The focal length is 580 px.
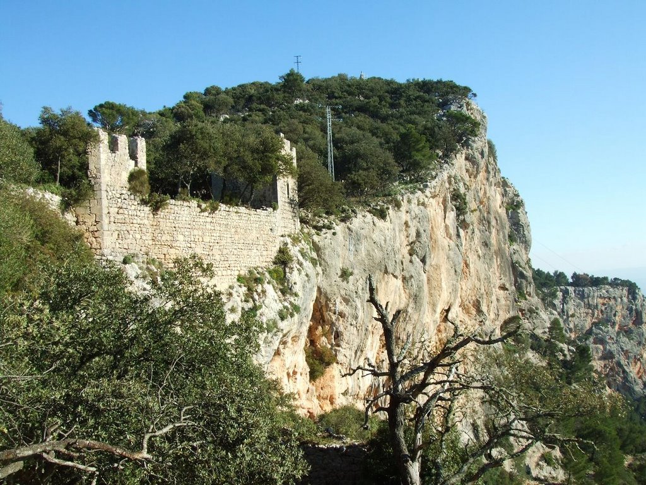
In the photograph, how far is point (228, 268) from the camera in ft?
62.3

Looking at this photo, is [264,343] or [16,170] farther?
[264,343]

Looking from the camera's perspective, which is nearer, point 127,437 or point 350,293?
point 127,437

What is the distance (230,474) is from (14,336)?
134 inches

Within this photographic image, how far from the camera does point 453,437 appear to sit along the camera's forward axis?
14.4m

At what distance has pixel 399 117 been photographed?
2338 inches

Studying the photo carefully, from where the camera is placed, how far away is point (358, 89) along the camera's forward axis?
7356 cm

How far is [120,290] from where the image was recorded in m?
9.18

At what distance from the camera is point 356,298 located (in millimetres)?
25281

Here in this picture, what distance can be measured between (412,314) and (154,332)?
2428 cm

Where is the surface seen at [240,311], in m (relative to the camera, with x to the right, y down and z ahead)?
(-2.52, 2.10, 17.72)

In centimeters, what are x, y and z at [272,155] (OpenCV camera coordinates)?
(-191, -327, 2180)

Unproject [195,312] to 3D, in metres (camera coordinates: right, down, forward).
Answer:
(-2.12, 1.17, 9.64)

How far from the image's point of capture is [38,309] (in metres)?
7.91

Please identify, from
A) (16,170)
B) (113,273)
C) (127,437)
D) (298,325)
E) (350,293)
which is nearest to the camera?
(127,437)

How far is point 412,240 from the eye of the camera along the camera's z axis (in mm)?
32406

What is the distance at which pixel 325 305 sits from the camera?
24.4 m

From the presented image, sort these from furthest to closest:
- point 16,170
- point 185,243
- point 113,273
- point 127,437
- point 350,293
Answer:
point 350,293
point 185,243
point 16,170
point 113,273
point 127,437

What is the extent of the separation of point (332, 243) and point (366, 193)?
28.3 feet

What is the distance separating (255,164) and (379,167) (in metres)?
15.6

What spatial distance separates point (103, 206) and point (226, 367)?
25.8ft

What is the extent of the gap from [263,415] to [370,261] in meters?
18.5

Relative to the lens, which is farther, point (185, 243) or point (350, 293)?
point (350, 293)
